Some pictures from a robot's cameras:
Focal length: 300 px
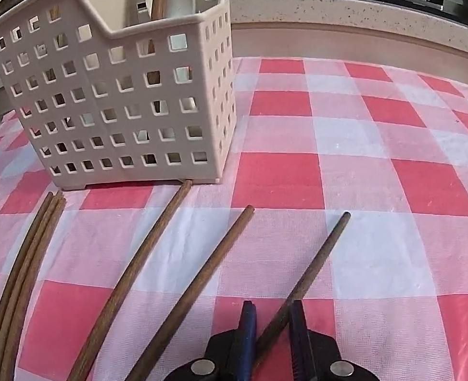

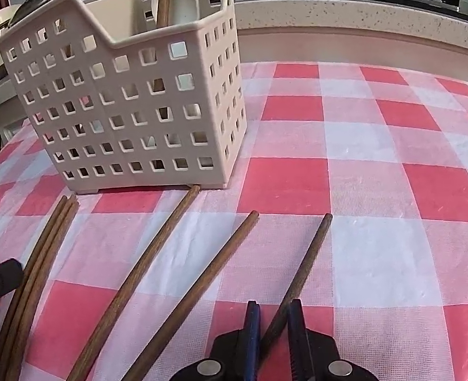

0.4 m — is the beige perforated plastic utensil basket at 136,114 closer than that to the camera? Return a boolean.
True
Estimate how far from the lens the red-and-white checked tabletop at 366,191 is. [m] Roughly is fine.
0.17 m
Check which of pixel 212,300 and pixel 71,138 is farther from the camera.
Pixel 71,138
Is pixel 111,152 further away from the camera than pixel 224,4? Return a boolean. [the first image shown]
True
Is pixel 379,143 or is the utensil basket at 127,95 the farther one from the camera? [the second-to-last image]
Pixel 379,143
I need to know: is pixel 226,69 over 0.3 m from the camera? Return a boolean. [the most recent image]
False
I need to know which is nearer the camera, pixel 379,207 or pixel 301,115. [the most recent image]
Pixel 379,207
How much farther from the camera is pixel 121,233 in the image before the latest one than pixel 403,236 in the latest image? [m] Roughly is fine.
0.03 m
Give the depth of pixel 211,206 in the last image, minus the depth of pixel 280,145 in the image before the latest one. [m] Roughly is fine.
-0.04 m
